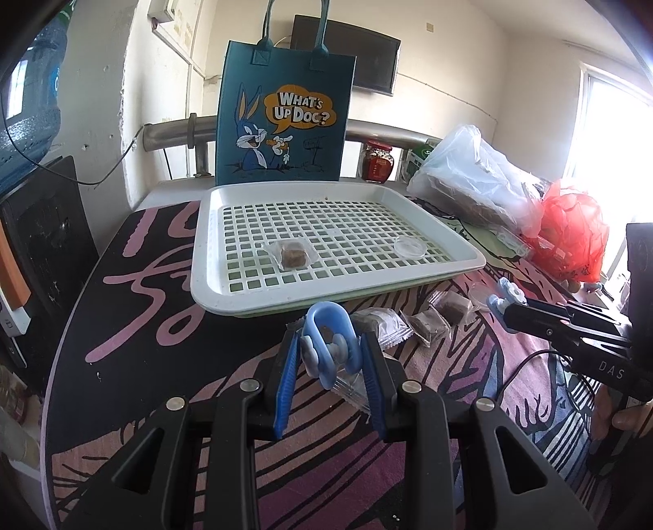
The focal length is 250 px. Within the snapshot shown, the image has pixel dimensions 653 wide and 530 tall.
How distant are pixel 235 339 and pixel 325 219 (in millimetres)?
213

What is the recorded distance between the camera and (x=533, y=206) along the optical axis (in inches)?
13.59

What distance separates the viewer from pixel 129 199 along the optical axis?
342mm

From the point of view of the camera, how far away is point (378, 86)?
1.307 meters

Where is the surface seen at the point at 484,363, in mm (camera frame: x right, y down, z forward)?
(139, 81, 182)

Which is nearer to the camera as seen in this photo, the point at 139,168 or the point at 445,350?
the point at 445,350

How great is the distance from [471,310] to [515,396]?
109 mm

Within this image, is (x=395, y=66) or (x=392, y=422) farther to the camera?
(x=395, y=66)

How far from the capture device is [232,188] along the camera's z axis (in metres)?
0.335

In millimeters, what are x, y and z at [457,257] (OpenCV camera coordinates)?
(170, -21, 300)

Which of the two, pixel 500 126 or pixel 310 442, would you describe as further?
pixel 500 126

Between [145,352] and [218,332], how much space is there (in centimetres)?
6.3

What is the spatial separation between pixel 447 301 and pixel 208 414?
0.219m

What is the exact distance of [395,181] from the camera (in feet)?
2.116

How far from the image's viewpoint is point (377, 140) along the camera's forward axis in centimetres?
58.5

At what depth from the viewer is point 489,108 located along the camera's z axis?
1665 millimetres

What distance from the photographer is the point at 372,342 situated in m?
0.109

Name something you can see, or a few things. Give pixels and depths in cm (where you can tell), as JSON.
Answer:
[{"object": "teal tote bag", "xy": [285, 118], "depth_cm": 41.1}, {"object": "red bag", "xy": [571, 236]}, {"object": "white slotted tray", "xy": [252, 303], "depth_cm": 15.9}, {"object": "light-blue clip", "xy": [328, 346], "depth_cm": 11.6}]
